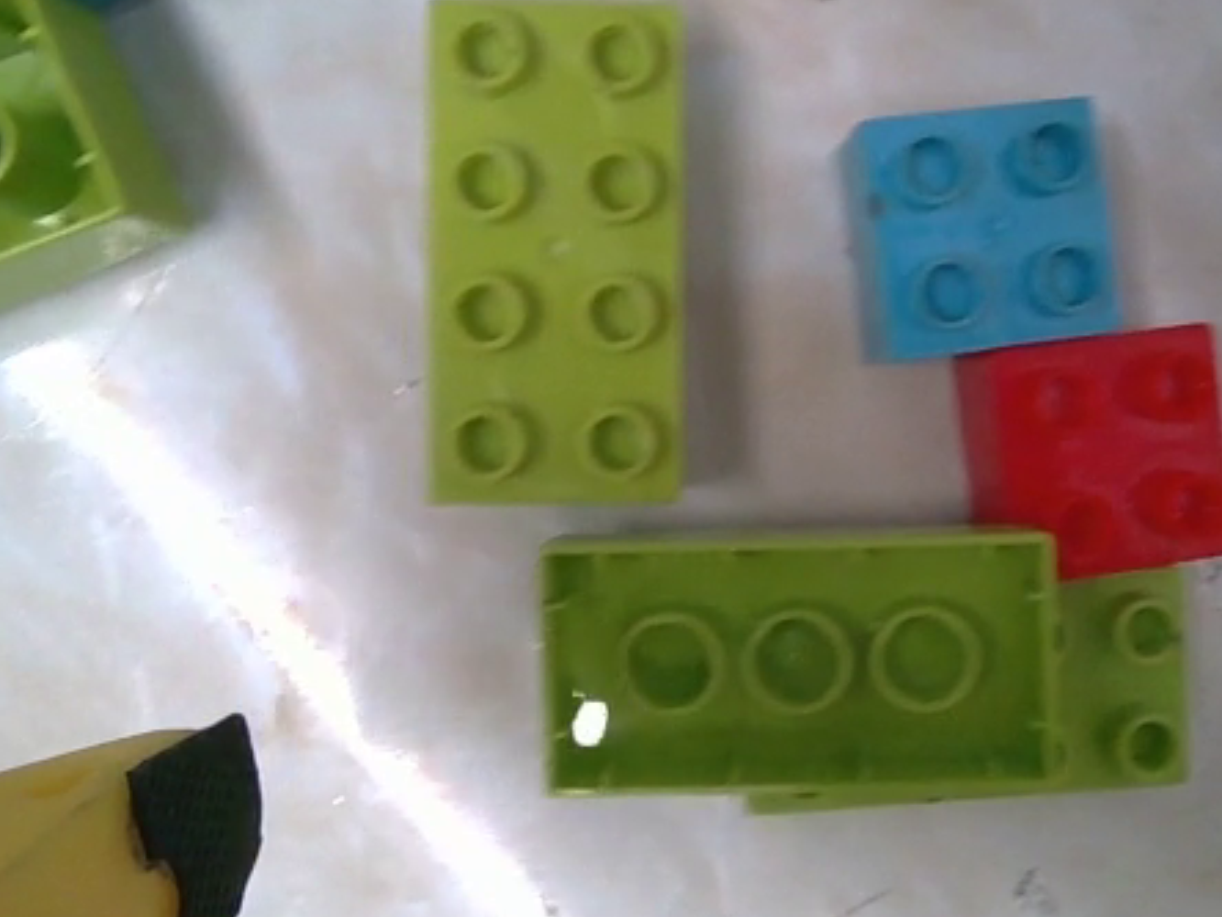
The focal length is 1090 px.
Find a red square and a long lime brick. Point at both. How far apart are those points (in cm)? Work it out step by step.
Red square: at (1099, 441), depth ≈ 14.5 cm
Long lime brick: at (557, 249), depth ≈ 13.6 cm
Gap across the image ≈ 7.5 cm
Depth gap = 14.5 - 13.6 = 0.9 cm
Total distance = √(gap across the image² + depth gap²) = √(7.5² + 0.9²) = 7.6 cm
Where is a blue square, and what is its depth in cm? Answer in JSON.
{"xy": [986, 227], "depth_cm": 14.2}
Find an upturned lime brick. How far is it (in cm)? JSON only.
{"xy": [802, 662], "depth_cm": 13.9}
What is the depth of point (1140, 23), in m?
0.16
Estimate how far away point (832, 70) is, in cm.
15.9
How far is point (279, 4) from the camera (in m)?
0.15
